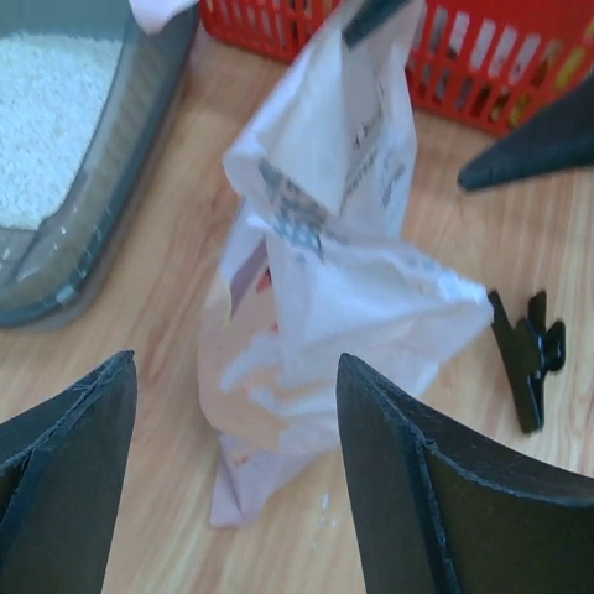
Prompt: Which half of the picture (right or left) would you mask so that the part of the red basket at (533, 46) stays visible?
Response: left

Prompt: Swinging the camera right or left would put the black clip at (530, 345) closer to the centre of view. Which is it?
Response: right

